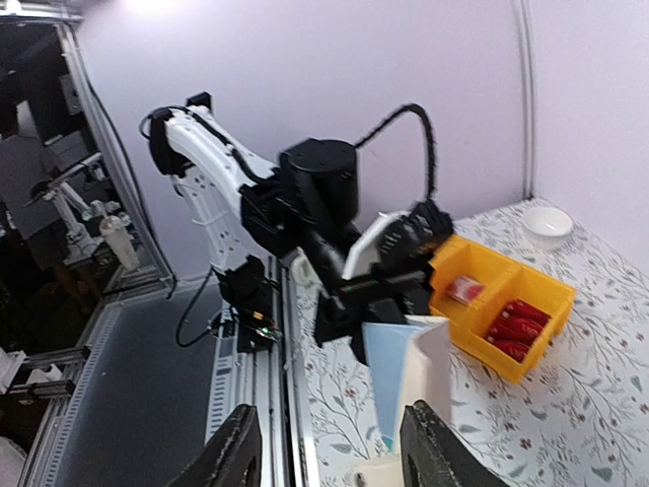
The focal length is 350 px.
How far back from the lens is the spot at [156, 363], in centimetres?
63.2
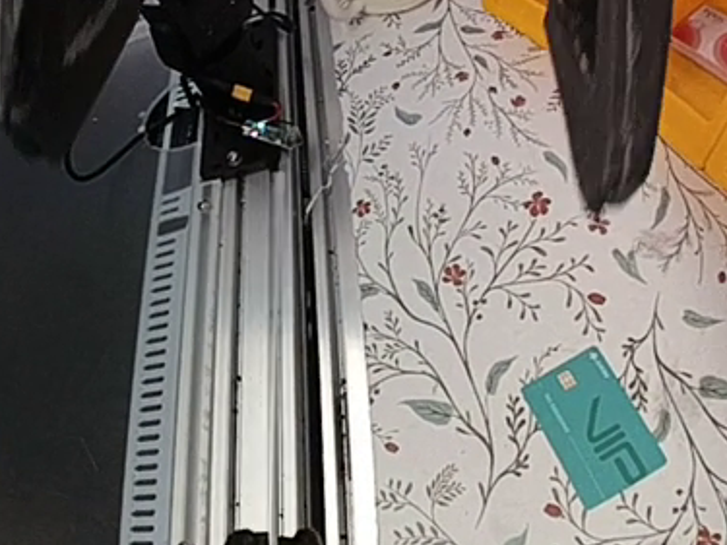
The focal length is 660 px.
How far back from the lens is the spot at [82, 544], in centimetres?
40.7
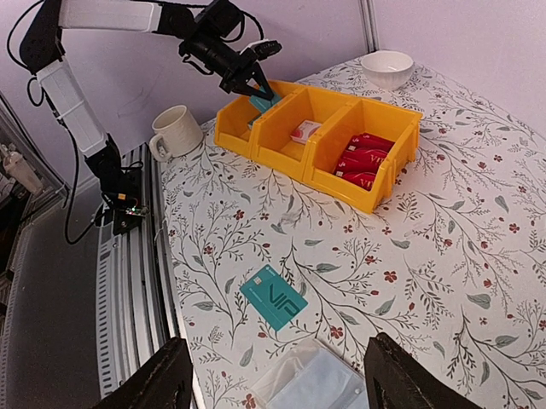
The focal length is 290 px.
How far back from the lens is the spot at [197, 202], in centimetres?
52.4
